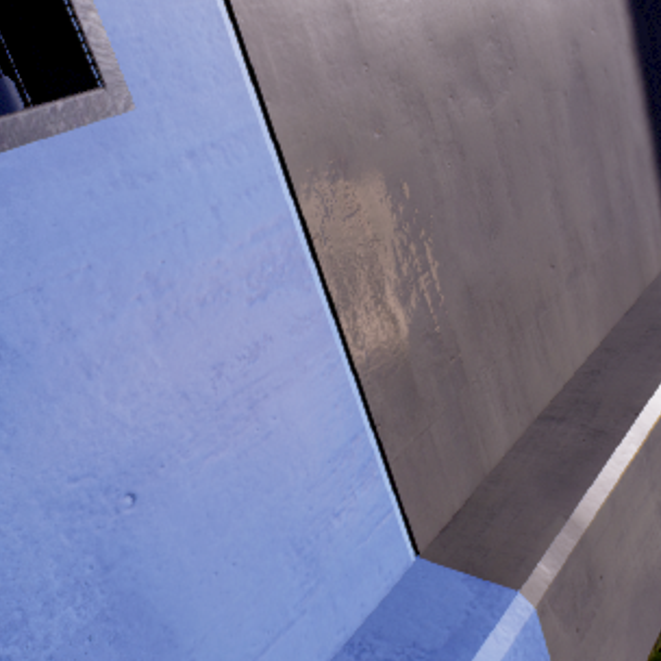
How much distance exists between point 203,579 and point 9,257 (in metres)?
1.10

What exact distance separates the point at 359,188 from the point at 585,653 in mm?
1999

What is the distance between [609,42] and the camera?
13.0 ft

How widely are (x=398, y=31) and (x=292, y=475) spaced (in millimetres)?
1727

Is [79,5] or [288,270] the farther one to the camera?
[288,270]

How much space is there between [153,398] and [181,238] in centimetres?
47

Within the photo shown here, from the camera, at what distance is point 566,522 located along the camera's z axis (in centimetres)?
276

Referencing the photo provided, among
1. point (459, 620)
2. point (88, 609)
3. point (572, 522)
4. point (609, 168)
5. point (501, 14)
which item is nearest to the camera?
point (88, 609)

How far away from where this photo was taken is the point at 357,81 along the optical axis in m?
2.51

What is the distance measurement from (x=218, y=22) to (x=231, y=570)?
1.69 meters

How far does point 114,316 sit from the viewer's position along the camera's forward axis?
1881 millimetres

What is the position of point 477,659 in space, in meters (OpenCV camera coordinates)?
(0.48, 1.07, 2.33)

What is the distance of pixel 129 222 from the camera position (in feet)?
6.23

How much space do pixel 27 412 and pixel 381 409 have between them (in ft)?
4.38

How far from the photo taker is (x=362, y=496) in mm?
2600

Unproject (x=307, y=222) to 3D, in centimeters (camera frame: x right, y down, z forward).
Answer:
(-8, -37, 237)

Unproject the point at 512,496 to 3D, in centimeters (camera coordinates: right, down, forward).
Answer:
(77, 70, 300)

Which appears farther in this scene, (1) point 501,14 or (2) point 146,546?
(1) point 501,14

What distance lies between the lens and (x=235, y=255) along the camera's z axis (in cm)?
216

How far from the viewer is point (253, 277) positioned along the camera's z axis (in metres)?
2.21

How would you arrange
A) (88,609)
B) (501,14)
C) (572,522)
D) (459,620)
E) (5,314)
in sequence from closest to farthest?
(5,314), (88,609), (459,620), (572,522), (501,14)

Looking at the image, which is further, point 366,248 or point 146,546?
point 366,248

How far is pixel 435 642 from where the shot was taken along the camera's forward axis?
2438mm
